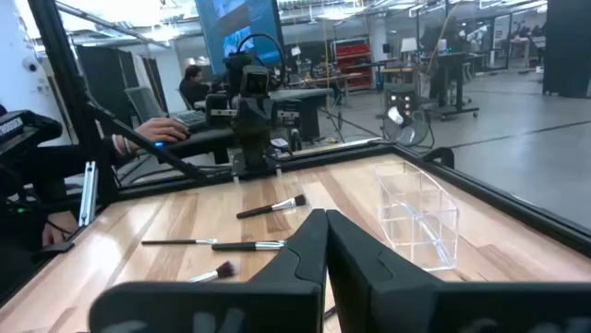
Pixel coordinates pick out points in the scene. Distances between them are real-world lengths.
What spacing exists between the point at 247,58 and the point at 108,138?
387 mm

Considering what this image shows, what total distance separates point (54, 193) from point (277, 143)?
557 mm

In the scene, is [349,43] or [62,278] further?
[349,43]

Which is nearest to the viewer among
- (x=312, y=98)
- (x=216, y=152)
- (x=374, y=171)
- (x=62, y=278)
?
(x=62, y=278)

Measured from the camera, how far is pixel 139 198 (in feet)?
2.37

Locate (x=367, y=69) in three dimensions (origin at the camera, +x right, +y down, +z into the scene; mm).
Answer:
(1016, -1397, 4205)

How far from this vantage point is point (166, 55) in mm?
3970

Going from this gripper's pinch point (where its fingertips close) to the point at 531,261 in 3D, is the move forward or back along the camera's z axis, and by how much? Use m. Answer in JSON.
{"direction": "forward", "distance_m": 0.236}

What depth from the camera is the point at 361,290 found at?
0.07 m

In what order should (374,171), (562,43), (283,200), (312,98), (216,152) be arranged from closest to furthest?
(283,200)
(374,171)
(216,152)
(312,98)
(562,43)

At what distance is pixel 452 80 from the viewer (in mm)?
4056

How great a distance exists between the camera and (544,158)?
8.695 feet

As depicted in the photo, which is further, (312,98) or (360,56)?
(360,56)

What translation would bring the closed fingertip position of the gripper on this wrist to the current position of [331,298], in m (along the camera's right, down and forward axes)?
(0.030, 0.124, 0.224)

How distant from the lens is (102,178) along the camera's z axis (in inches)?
26.89

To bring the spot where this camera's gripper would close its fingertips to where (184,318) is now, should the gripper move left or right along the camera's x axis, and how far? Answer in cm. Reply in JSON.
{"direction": "left", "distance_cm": 2.4}

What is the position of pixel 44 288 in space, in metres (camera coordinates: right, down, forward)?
(-0.354, 0.167, 0.420)

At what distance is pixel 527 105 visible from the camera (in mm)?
4097

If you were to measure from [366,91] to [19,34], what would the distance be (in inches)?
160.49

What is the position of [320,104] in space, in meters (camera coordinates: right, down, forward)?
(0.108, -0.278, 1.278)

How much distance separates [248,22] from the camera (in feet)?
3.34

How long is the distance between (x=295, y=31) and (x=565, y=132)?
329.3 centimetres

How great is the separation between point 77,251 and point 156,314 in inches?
23.91

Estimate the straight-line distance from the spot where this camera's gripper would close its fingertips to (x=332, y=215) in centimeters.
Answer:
1.1

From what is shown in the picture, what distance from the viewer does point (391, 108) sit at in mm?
3649

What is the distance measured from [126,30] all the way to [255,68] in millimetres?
4049

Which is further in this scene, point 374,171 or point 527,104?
point 527,104
